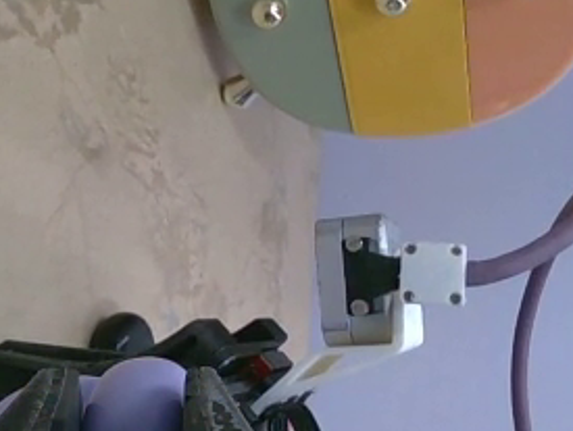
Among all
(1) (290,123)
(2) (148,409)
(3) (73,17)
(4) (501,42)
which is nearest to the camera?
(2) (148,409)

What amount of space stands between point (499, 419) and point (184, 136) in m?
0.447

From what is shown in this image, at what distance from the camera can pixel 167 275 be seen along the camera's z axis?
0.507m

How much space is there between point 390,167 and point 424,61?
361 mm

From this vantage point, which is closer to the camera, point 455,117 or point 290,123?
point 455,117

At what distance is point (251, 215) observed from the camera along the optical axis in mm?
668

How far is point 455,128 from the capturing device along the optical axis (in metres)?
0.573

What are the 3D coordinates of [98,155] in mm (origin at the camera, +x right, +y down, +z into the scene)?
(-100, -32, 425)

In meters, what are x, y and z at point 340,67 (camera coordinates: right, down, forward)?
(0.034, -0.098, 0.554)

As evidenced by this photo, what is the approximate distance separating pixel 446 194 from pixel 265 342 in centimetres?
61.9

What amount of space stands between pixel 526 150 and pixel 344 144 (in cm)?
18.6

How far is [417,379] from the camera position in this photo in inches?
32.53

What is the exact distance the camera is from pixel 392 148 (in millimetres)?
904

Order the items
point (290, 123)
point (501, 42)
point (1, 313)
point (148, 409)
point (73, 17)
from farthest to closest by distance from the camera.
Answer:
point (290, 123), point (501, 42), point (73, 17), point (1, 313), point (148, 409)

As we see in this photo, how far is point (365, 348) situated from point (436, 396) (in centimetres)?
59.1

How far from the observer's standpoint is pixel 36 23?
0.372 meters

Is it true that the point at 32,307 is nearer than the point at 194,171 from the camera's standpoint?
Yes

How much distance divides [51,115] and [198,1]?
0.713 feet

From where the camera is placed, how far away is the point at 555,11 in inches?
19.95

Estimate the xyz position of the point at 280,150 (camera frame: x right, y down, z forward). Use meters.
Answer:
(-0.008, -0.059, 0.751)

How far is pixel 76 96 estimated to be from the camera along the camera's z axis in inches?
15.94

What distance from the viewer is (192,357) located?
244 millimetres

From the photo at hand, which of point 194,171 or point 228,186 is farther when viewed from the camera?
point 228,186
